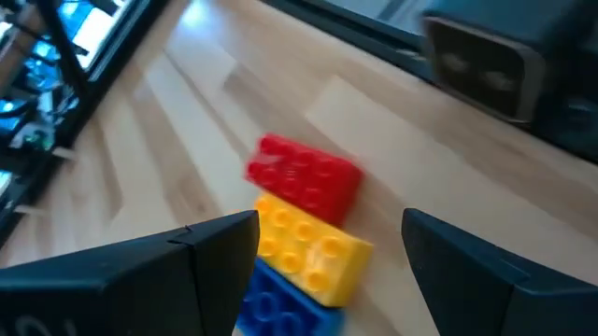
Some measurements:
Q: which object is farther from the fingertips, the yellow block @ x=314, y=253 or the blue block @ x=281, y=313? just the name please.
A: The blue block
Q: Hey, the place where the yellow block @ x=314, y=253 is: how would the red block @ x=308, y=176 have to move to get there, in the camera's left/right, up/down and forward/back? Give it in inches.
A: 0.1 inches to the right, 1.3 inches down, 0.6 inches back
